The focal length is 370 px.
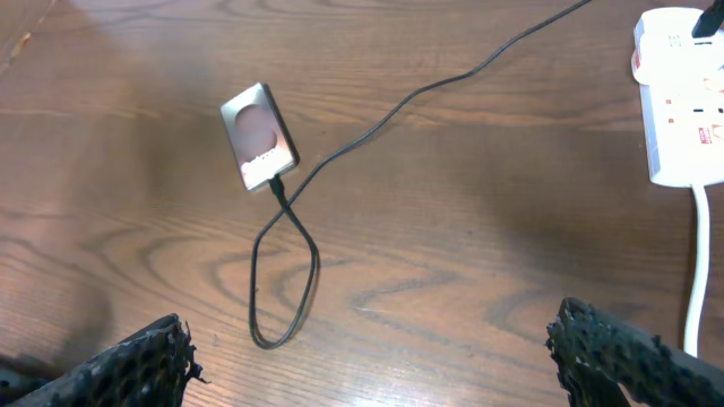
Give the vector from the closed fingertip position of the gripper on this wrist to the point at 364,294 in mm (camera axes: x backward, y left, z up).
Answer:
(-293, -7, -64)

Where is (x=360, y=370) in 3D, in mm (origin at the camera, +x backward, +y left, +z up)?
(-360, -2, -166)

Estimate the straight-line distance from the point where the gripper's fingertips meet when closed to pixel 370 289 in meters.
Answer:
0.299

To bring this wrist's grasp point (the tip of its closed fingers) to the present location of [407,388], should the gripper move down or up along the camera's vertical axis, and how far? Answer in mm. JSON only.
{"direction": "down", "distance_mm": 140}

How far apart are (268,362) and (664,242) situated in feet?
1.317

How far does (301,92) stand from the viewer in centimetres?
52.8

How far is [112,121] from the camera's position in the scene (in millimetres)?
621

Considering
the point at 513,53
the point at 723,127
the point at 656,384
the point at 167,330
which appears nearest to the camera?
the point at 656,384

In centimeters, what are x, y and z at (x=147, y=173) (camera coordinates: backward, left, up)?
(-54.7, 31.7, 4.2)

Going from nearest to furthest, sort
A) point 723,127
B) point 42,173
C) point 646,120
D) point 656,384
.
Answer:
point 656,384 → point 723,127 → point 646,120 → point 42,173

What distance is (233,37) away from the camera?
622 mm

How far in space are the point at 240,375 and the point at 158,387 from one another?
346 mm

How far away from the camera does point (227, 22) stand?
64.4 cm

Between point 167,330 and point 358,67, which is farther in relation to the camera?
point 358,67

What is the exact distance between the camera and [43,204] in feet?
1.915

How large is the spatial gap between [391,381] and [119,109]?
621 millimetres

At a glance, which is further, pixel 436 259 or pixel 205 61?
pixel 205 61

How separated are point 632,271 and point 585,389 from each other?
1.057 ft

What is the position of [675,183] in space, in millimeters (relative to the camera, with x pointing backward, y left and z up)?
(-343, -300, 17)

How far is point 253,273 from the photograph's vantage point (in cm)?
43.3

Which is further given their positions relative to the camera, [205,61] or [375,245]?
[205,61]

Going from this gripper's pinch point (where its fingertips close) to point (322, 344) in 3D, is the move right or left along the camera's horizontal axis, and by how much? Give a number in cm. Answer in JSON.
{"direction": "left", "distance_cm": 3.7}

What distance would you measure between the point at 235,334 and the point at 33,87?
2.357 feet

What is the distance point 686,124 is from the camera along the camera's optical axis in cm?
34.1

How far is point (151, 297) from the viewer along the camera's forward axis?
459 mm

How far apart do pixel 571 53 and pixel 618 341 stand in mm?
464

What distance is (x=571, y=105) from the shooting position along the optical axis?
40.8cm
